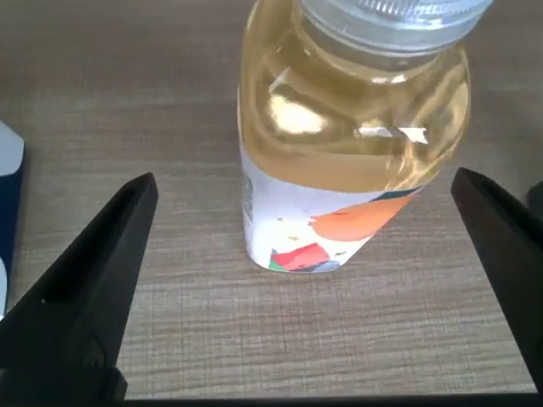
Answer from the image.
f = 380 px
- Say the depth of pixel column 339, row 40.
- 8.4 cm, roughly.
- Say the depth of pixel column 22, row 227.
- 22.1 cm, roughly.
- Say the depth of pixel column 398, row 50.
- 8.2 cm, roughly.
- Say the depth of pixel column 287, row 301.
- 22.0 cm, roughly.
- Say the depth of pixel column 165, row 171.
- 24.2 cm, roughly.
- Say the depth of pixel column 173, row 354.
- 20.5 cm, roughly.
